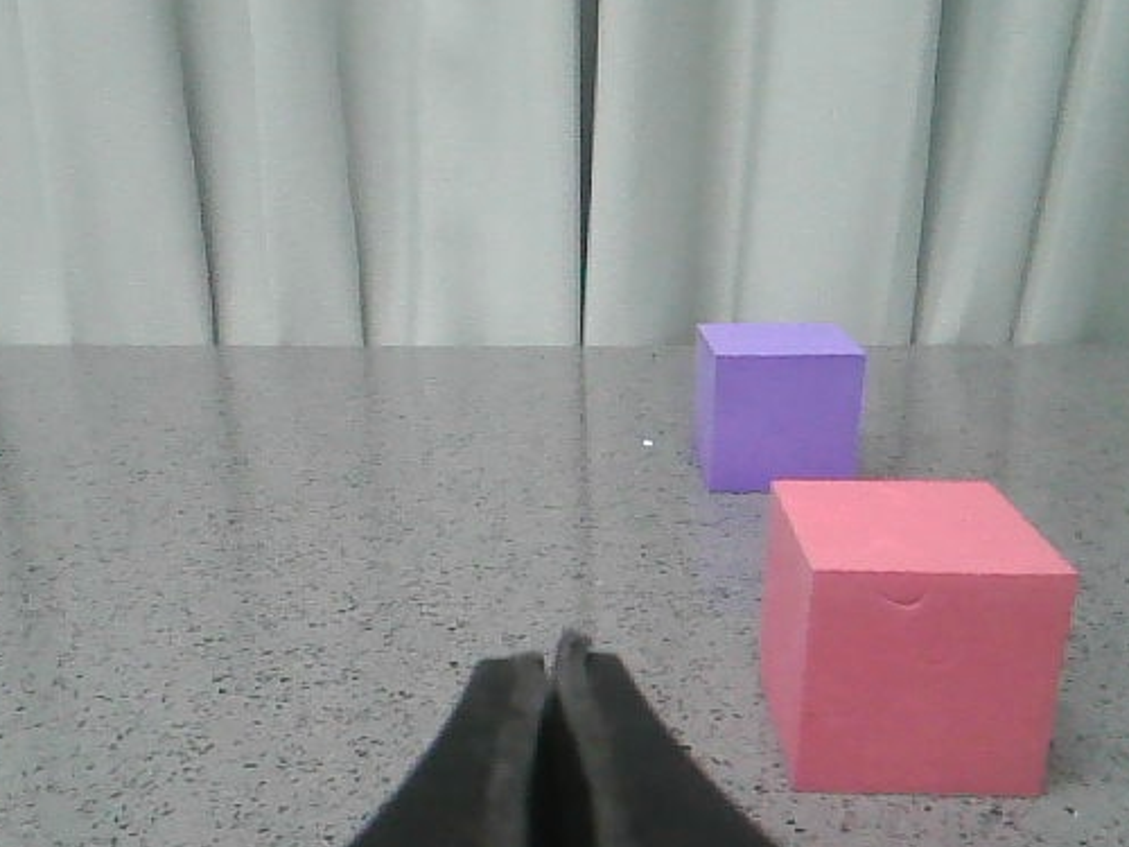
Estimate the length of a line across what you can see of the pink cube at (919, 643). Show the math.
Real span ≈ 8.1 cm
Opposite edges: (919, 482), (919, 791)
Apparent span = 791 - 482 = 309 px
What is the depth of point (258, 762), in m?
0.29
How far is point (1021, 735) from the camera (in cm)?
26.7
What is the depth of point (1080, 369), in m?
0.65
